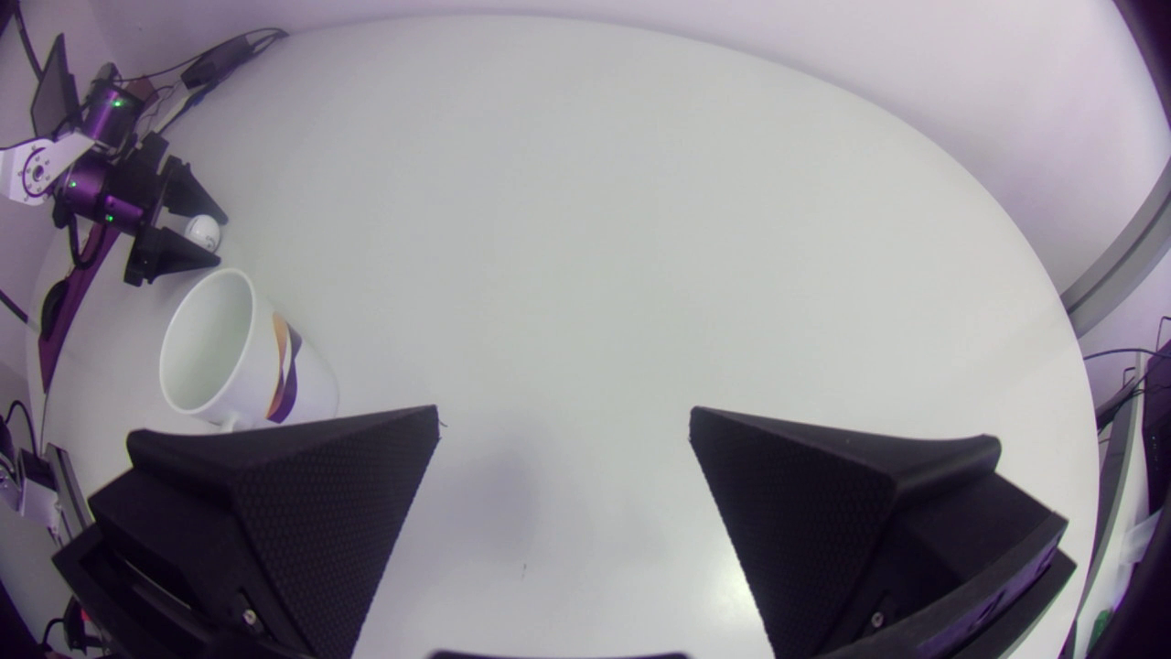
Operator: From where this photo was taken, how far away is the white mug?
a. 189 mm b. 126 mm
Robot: a.
